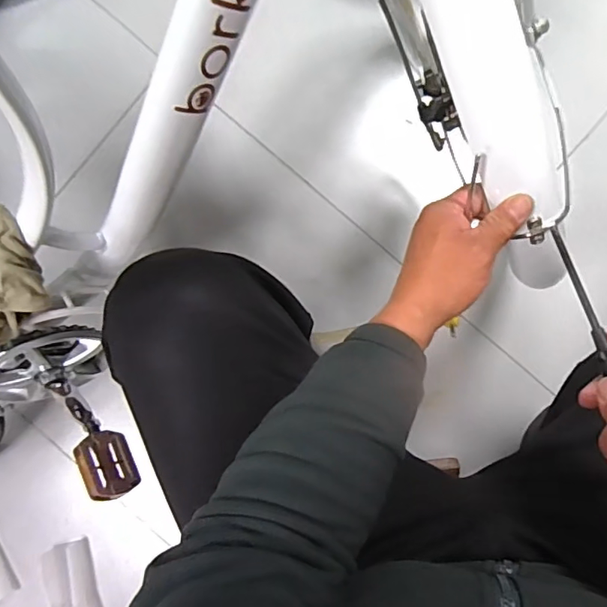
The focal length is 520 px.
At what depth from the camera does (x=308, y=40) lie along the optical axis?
865mm

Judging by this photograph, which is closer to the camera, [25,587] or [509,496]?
[509,496]

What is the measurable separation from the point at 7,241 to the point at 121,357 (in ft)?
0.488

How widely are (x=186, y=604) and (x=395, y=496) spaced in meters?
0.184

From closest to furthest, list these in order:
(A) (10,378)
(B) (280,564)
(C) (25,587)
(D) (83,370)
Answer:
(B) (280,564) → (A) (10,378) → (D) (83,370) → (C) (25,587)

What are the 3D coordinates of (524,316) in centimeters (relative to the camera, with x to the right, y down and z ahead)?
(36.4, 2.8, 84.8)

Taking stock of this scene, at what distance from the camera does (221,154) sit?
2.815 ft

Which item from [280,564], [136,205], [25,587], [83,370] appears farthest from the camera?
[25,587]

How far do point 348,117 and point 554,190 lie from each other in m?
0.512

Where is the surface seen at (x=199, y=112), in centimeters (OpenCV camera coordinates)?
(-8.0, -14.3, 43.1)

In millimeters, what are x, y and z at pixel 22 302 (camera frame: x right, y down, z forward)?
(-243, 4, 461)

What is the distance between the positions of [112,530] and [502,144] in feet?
2.619

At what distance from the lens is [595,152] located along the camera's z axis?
876 mm

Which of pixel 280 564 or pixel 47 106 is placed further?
pixel 47 106

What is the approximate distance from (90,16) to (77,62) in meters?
0.075

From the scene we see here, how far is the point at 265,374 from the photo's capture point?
1.320ft

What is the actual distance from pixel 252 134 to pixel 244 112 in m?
0.033

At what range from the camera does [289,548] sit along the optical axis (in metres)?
0.300

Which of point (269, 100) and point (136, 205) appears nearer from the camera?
point (136, 205)

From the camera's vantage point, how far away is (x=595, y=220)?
0.882m

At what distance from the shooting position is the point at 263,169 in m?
0.873

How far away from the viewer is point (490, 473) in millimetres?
462

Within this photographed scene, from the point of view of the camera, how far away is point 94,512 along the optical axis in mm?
834
